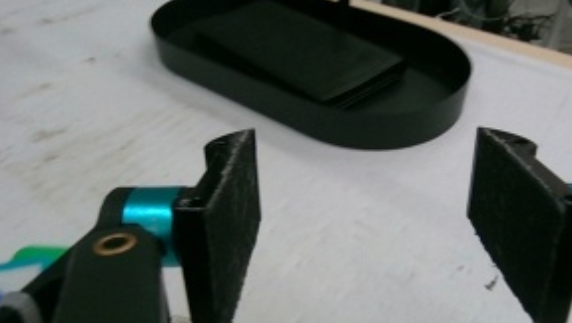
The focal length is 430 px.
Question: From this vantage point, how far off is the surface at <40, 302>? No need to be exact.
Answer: around 7 cm

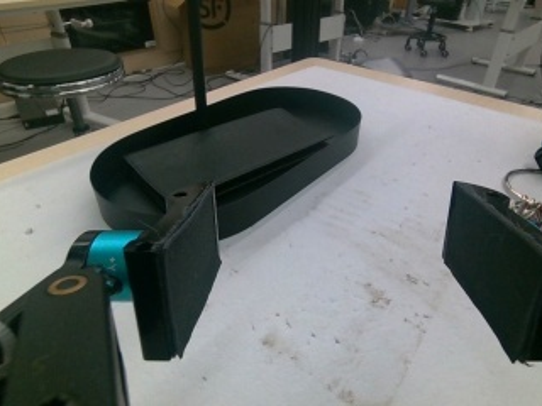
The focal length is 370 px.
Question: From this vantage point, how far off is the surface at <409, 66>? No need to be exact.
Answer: around 283 cm

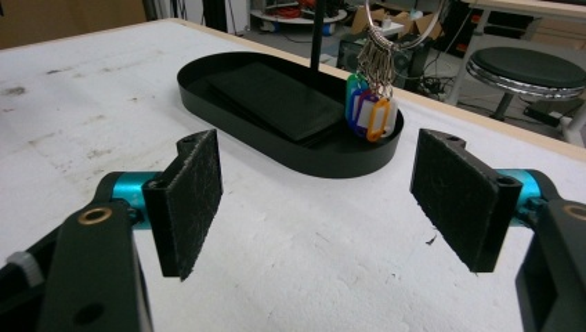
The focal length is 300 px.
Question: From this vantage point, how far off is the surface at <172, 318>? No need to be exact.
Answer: around 18 cm

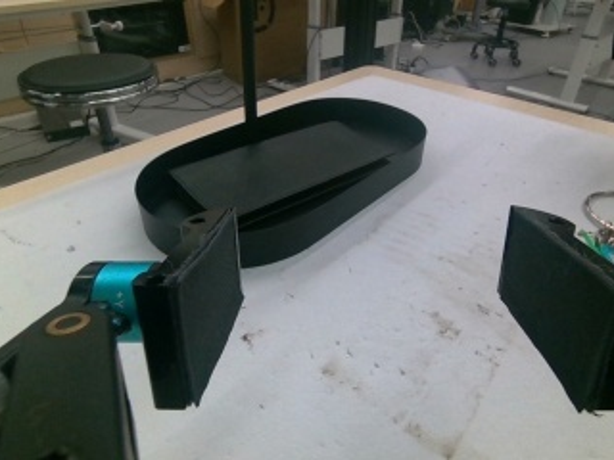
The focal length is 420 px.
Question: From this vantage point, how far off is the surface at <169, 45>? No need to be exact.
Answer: around 258 cm

